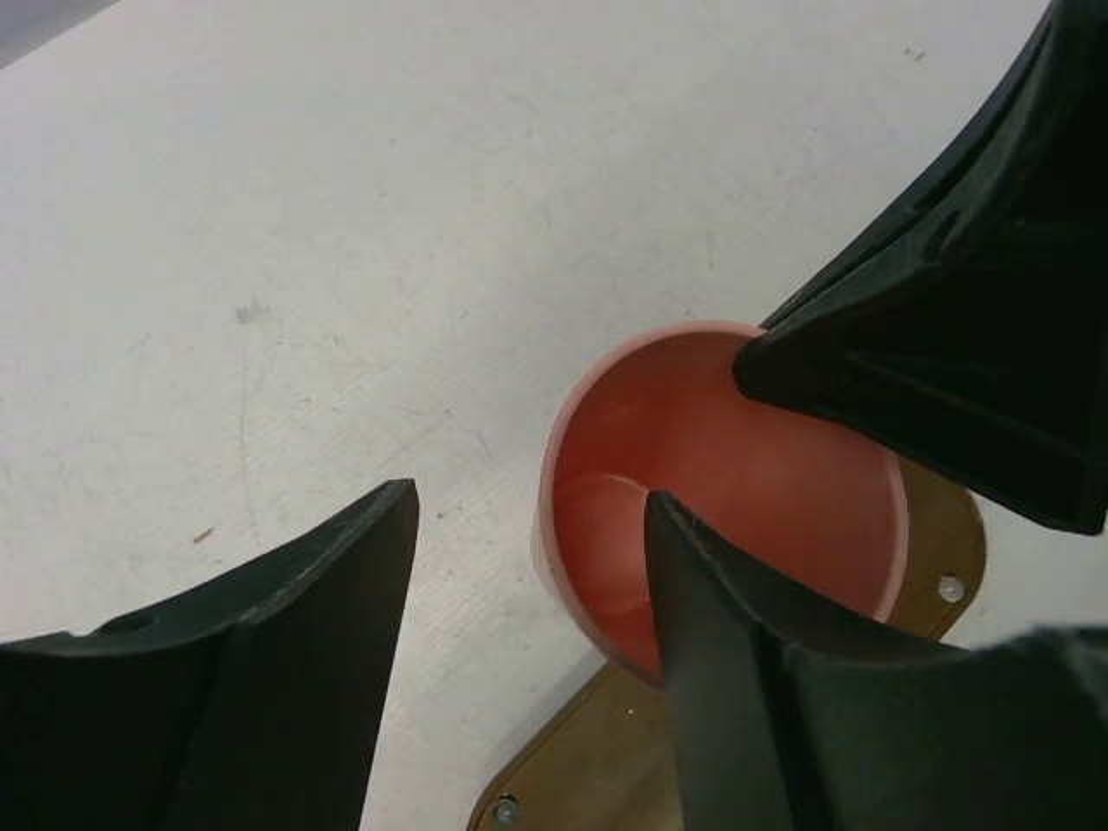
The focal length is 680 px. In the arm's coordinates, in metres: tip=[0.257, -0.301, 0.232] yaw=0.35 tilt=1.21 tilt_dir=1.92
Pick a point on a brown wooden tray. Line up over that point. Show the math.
Brown wooden tray: pixel (594, 771)
Where the gripper would land: (527, 503)
Gap right in the image ~ 0.024 m
Gap up in the image ~ -0.083 m
Image right, in the arm's axes = (cos(yaw), sin(yaw)) = (cos(0.35), sin(0.35)) = (0.939, 0.343)
Image up, in the arm's axes = (-sin(yaw), cos(yaw)) = (-0.343, 0.939)
Move = gap right * image right + gap up * image up = 0.024 * (0.939, 0.343) + (-0.083) * (-0.343, 0.939) = (0.051, -0.070) m
New position = tip + move = (0.257, -0.301) + (0.051, -0.070) = (0.308, -0.371) m
Distance to move = sqrt(0.051**2 + (-0.070)**2) = 0.087 m
Lined up to begin with (within 0.02 m)? 0.087 >= 0.02, so no
